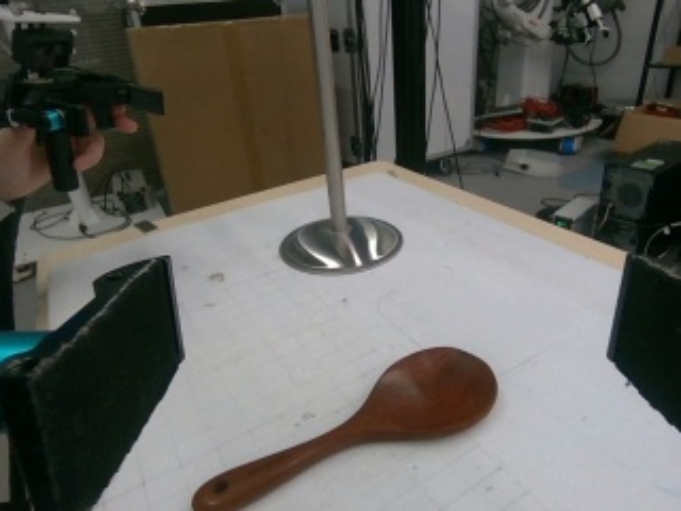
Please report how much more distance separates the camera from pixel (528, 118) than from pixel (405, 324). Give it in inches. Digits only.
93.7
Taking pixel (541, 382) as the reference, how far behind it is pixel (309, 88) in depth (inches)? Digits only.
66.7
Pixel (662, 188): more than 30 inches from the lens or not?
yes
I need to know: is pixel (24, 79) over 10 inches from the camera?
yes
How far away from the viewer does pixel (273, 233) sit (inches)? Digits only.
24.0
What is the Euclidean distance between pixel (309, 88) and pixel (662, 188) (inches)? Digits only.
55.3
